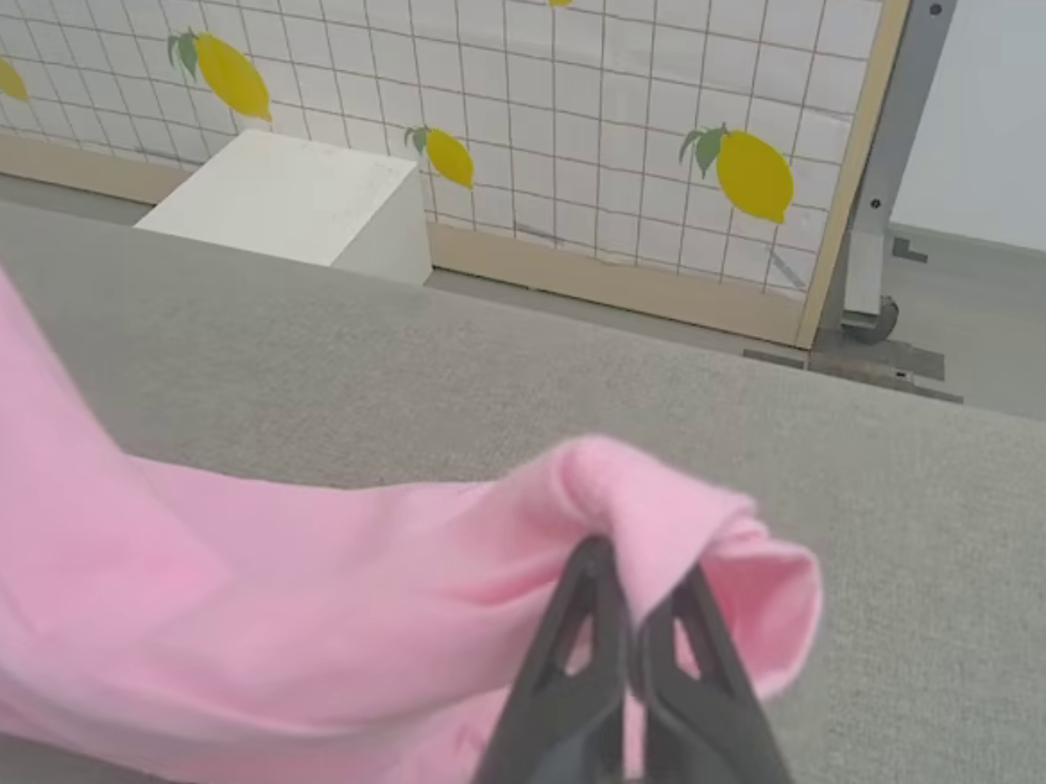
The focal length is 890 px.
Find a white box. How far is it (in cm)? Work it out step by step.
Position in the image: (301, 201)
Edges: (188, 177), (425, 225)
Size in pixels = sqrt((425 - 188)^2 + (225 - 177)^2) = 242 px
Real size: about 25.5 cm
Distance from the camera = focal length * real size / size in pixels = 890 * 25.5 / 242 = 93.8 cm
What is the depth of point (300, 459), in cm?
39.7
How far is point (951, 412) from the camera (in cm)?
45.9
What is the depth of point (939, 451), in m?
0.431
